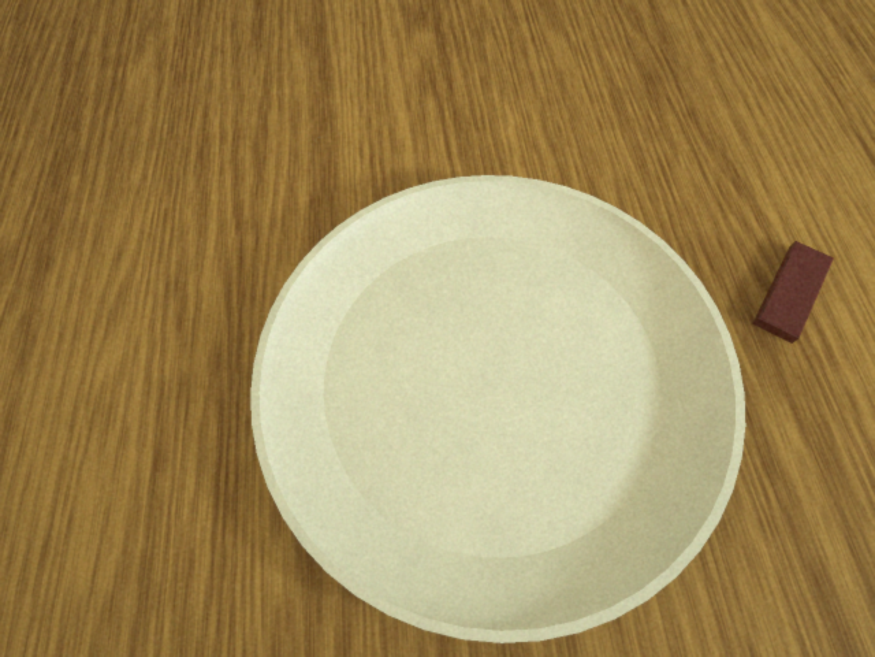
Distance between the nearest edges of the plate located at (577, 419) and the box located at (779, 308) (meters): 0.03 m
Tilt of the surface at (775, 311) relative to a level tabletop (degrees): 0 deg
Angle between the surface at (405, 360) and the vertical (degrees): 90 deg
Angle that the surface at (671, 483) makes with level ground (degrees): 25 deg
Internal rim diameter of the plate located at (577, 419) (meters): 0.22 m
